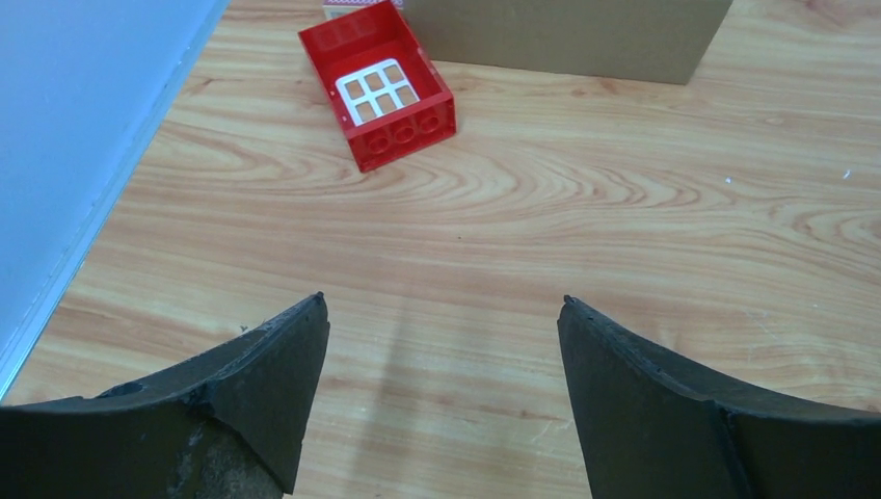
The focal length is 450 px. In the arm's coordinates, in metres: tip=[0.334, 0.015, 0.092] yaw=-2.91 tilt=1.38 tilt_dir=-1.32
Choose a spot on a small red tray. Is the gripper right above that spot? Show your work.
Small red tray: pixel (390, 96)
Spot straight below the gripper: (459, 365)
Offset right in the picture ~ -0.044 m
Offset up in the picture ~ 0.172 m
Picture right, in the arm's axes = (cos(yaw), sin(yaw)) = (cos(-2.91), sin(-2.91)) = (-0.973, -0.230)
Picture up, in the arm's axes = (-sin(yaw), cos(yaw)) = (0.230, -0.973)
Move = offset right * picture right + offset up * picture up = -0.044 * (-0.973, -0.230) + 0.172 * (0.230, -0.973) = (0.082, -0.157) m
Goal = tip + move = (0.334, 0.015) + (0.082, -0.157) = (0.416, -0.142) m
Distance to move = sqrt(0.082**2 + (-0.157)**2) = 0.177 m
Lined up (within 0.02 m)? 0.177 >= 0.02, so no
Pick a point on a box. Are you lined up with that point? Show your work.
Box: pixel (613, 38)
Spot straight below the gripper: (459, 365)
Offset right in the picture ~ 0.094 m
Offset up in the picture ~ 0.180 m
Picture right, in the arm's axes = (cos(yaw), sin(yaw)) = (cos(-2.91), sin(-2.91)) = (-0.973, -0.230)
Picture up, in the arm's axes = (-sin(yaw), cos(yaw)) = (0.230, -0.973)
Move = offset right * picture right + offset up * picture up = 0.094 * (-0.973, -0.230) + 0.180 * (0.230, -0.973) = (-0.050, -0.197) m
Goal = tip + move = (0.334, 0.015) + (-0.050, -0.197) = (0.284, -0.182) m
Distance to move = sqrt((-0.050)**2 + (-0.197)**2) = 0.203 m
Lined up (within 0.02 m)? 0.203 >= 0.02, so no
